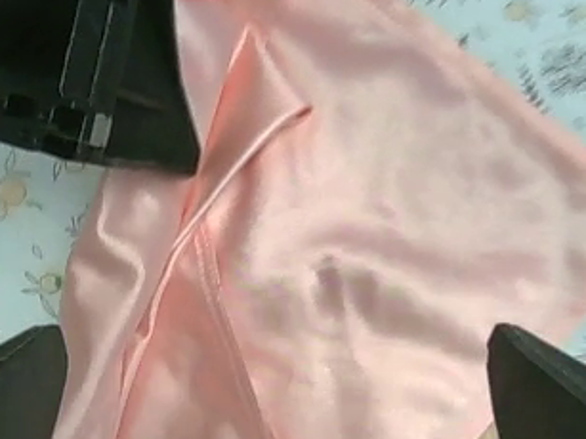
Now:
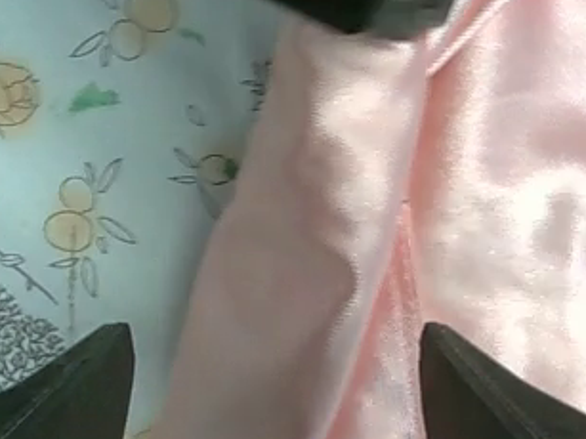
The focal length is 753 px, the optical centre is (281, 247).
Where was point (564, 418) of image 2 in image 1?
on the gripper
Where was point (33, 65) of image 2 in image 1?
out of view
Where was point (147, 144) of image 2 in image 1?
[8, 270]
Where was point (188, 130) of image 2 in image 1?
[33, 261]
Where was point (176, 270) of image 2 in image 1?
hidden
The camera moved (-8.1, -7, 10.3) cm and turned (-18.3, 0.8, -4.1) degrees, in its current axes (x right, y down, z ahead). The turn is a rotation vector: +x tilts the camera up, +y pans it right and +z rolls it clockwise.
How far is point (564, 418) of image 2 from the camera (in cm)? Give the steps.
Match in image 1: it moves with the camera, so can't triangulate
Depth by eye ≈ 9.6 cm
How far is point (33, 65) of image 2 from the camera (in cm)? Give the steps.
Match in image 1: out of view, so can't triangulate
Depth by eye ≈ 19.0 cm
